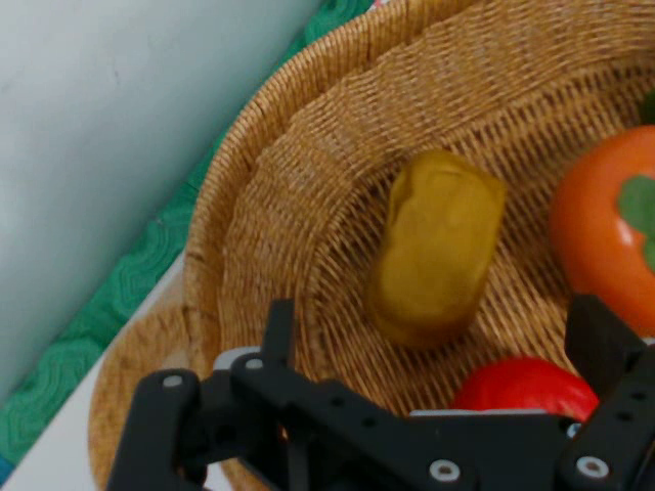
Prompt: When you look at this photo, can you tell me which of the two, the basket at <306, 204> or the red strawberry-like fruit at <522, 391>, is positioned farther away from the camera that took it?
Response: basket

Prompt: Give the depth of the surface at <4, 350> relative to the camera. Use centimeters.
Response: 51.6

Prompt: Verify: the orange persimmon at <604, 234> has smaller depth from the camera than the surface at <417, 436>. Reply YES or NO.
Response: NO

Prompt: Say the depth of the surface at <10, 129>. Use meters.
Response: 0.418

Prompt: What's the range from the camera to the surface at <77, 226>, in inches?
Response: 20.2

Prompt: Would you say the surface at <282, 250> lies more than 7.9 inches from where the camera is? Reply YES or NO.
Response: YES

